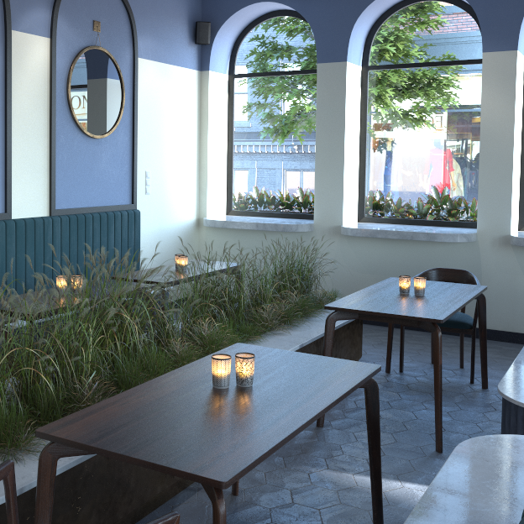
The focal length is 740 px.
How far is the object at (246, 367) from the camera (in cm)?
292.2
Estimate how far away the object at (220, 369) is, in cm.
289.6
